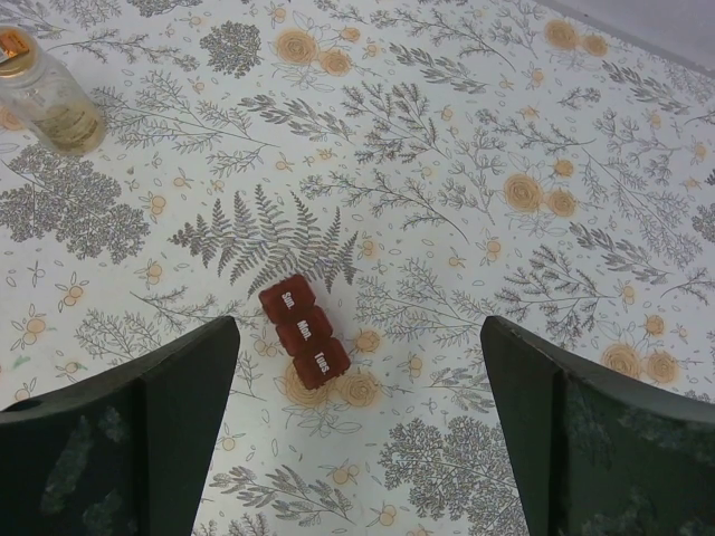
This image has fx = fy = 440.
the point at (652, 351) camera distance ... 0.402 metres.
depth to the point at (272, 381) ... 0.348 metres.
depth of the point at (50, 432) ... 0.063 metres.
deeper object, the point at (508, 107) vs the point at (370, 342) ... The point at (508, 107).
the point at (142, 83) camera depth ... 0.393 metres.
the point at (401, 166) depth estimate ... 0.410 metres.
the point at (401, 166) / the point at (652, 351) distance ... 0.290 metres.
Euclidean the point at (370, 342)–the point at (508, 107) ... 0.279 metres.
